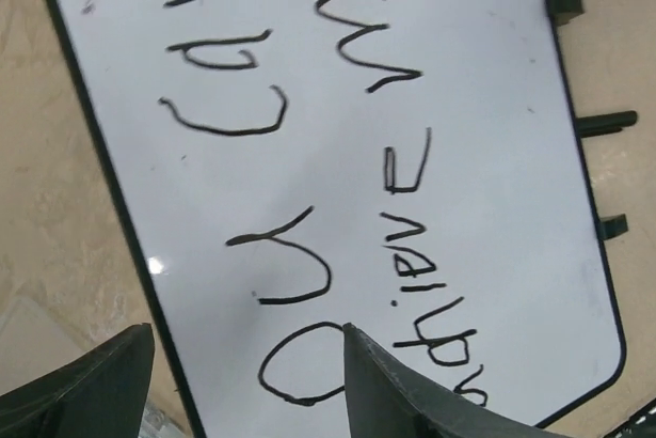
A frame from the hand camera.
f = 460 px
* **forward TCP travel left to the whiteboard at (339, 139):** 129 millimeters.
* **left or right from the gripper to the whiteboard at (339, 139):** Right.
